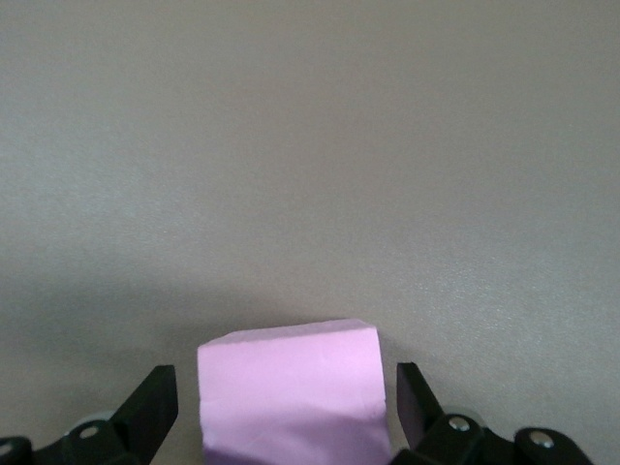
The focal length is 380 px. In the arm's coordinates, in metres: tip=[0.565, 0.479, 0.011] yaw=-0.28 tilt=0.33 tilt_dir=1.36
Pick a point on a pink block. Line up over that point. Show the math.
Pink block: at (288, 392)
Where the gripper would land: (287, 370)
Offset right in the picture ≈ 0.003 m
Offset up in the picture ≈ -0.001 m
Picture right, in the arm's axes = (cos(yaw), sin(yaw)) = (cos(-0.28), sin(-0.28)) = (0.961, -0.276)
Picture up, in the arm's axes = (-sin(yaw), cos(yaw)) = (0.276, 0.961)
Move = offset right · picture right + offset up · picture up = 0.003 · (0.961, -0.276) + (-0.001) · (0.276, 0.961) = (0.003, -0.002) m
Target = tip + move = (0.565, 0.479) + (0.003, -0.002) = (0.568, 0.477) m
Distance to move = √(0.003² + (-0.002)²) = 0.004 m
Lined up before moving (within 0.02 m)? 0.004 < 0.02, so yes
